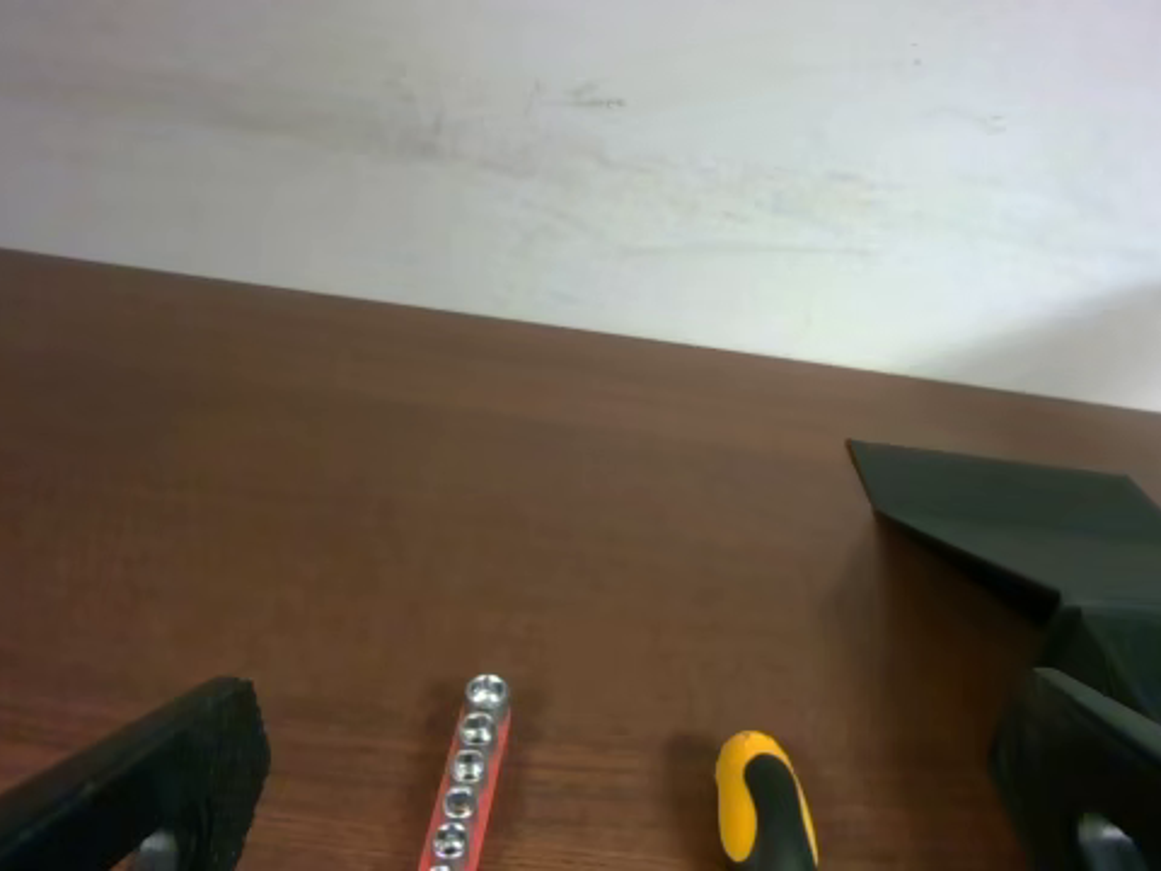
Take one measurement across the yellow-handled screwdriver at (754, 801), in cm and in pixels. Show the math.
Physical span ≈ 2.8 cm
Edge pixels: (718, 804), (805, 799)
Apparent span = √((805 − 718)² + (804 − 799)²) = 87 px
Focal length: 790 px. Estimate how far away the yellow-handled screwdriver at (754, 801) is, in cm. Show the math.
Depth = focal length × physical span ÷ apparent span = 790 × 2.8 ÷ 87 = 25.4 cm
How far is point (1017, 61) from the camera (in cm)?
53.1
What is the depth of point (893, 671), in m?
0.35
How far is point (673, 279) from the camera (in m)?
0.61
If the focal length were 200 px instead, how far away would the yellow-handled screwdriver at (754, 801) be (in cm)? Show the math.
Depth = focal length × physical span ÷ apparent span = 200 × 2.8 ÷ 87 = 6.4 cm
